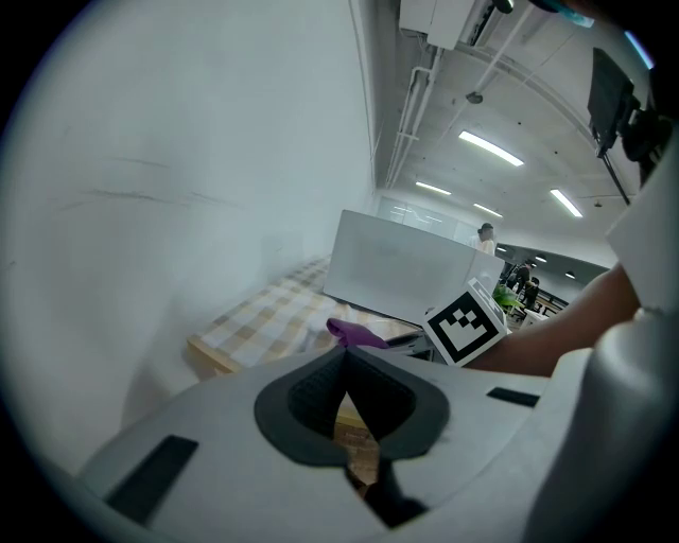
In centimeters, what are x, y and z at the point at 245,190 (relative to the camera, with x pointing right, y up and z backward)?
(-26.2, 21.7, -37.3)

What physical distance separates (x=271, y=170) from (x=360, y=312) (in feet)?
1.698

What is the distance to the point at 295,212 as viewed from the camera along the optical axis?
27.14 inches

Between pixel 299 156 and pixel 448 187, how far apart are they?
17.835 feet

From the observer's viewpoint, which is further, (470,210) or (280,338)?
(470,210)

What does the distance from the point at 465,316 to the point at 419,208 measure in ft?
17.800

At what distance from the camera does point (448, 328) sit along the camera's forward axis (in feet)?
0.439

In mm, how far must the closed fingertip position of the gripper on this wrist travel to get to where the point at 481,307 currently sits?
123

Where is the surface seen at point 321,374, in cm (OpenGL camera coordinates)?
(-1.0, -5.4, -7.3)

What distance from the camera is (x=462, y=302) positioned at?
131mm

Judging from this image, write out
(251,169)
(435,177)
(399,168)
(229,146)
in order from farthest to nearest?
(435,177)
(399,168)
(251,169)
(229,146)

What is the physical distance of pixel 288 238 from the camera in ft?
2.278

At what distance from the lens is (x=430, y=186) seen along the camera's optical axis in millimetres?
4295

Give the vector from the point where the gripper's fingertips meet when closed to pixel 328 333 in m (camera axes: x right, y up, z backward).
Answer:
(-0.036, -0.081, -0.211)

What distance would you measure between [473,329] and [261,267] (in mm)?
600

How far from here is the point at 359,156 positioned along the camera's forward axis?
1.551m

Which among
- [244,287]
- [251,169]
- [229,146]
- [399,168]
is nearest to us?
[229,146]

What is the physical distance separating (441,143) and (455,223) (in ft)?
8.502

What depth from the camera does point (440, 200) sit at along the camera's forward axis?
437.1 cm

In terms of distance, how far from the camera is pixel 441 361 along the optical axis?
13.5 centimetres

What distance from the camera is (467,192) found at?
4028mm

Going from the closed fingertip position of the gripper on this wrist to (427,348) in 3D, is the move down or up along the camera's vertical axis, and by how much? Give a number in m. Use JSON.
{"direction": "down", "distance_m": 0.032}

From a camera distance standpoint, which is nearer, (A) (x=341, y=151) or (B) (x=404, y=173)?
(A) (x=341, y=151)

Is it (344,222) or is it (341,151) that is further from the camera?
(341,151)

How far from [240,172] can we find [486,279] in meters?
0.679

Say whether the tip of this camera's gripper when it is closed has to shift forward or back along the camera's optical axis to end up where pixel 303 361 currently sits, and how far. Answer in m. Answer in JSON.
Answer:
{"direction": "back", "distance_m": 0.030}

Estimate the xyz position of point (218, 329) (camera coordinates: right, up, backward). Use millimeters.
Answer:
(-227, -110, -241)
